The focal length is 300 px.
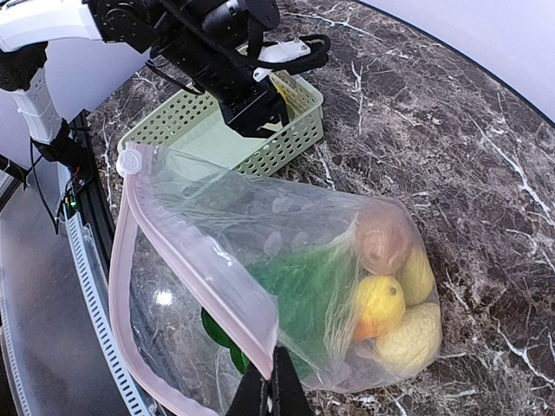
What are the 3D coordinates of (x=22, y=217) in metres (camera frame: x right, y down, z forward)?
(-0.699, 0.024, 0.638)

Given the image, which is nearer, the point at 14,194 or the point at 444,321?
the point at 444,321

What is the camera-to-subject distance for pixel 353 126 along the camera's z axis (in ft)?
1.425

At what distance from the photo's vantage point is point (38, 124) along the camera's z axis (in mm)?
422

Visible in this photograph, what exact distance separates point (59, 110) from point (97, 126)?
18.4cm

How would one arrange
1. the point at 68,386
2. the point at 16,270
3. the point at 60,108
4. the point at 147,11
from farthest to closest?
the point at 60,108
the point at 16,270
the point at 68,386
the point at 147,11

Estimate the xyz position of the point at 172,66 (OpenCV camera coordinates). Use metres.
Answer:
(-0.239, -0.349, 0.647)

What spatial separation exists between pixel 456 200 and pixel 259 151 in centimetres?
27.3

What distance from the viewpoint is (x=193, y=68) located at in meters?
0.275

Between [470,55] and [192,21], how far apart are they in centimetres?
51.7

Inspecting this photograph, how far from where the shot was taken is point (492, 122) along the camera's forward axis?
0.365 m

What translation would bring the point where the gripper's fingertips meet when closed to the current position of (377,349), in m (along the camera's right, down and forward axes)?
(0.103, 0.083, 0.156)

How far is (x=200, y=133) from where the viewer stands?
517mm

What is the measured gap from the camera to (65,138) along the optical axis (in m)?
0.533

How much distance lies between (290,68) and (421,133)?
0.747 feet

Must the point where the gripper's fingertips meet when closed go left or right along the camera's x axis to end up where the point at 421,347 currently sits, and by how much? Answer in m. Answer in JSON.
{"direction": "right", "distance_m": 0.149}

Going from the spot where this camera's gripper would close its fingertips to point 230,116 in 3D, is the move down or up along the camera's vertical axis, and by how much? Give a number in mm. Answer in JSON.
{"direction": "up", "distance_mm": 155}

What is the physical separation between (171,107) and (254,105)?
0.753 feet

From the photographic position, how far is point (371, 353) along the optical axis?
0.252 m

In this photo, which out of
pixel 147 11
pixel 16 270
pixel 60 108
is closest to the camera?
pixel 147 11

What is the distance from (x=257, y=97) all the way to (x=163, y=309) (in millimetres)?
324

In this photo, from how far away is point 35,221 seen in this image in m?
0.605

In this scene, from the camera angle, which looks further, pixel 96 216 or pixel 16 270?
pixel 16 270

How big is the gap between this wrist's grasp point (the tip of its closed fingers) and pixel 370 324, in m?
0.187

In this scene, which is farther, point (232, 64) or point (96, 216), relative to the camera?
point (96, 216)

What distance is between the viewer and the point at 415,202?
364mm

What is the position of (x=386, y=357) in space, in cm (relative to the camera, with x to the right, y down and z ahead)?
(11.3, 14.4, 24.7)
